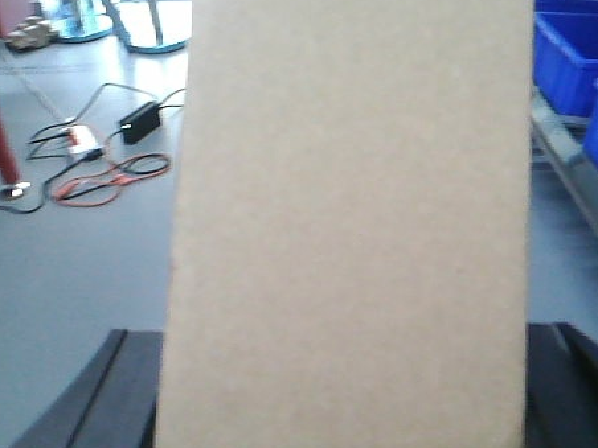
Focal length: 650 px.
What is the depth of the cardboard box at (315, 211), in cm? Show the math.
True size ≈ 4.4 cm
Opposite edges: (175, 208), (527, 217)
Size in pixels = √((527 − 175)² + (217 − 208)²) = 352 px
Distance = focal length × true size / size in pixels = 650 × 4.4 / 352 = 8.1 cm
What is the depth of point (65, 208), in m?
2.04
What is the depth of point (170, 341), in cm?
7.7
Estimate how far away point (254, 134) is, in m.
0.08
